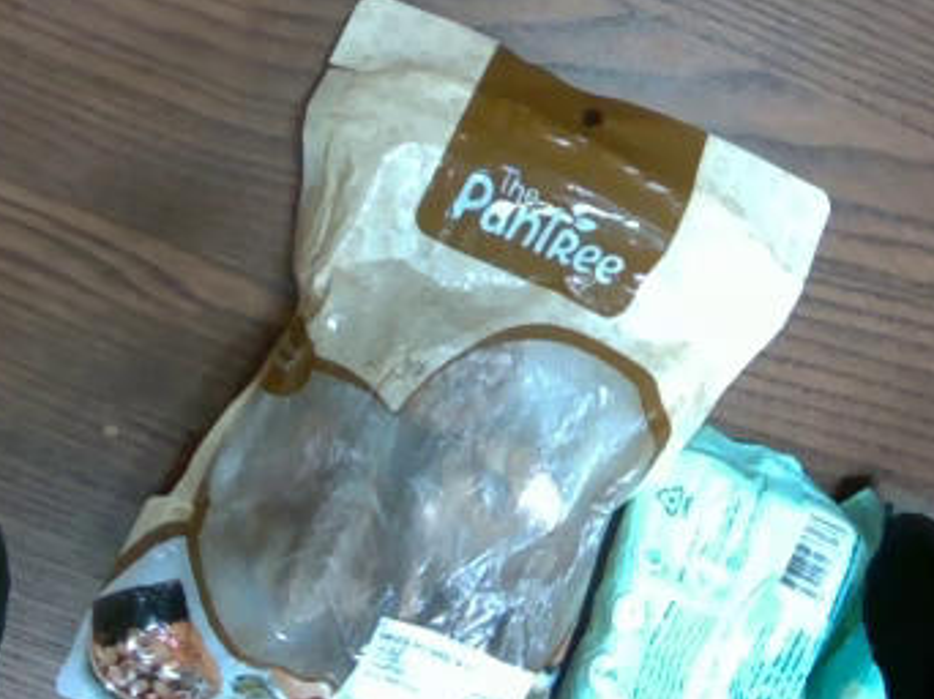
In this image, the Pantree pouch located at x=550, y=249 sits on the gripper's right.
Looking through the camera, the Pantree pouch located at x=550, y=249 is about 25.1 cm away.
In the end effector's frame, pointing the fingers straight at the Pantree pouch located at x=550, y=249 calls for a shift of 3.6 cm right and 4.0 cm down.
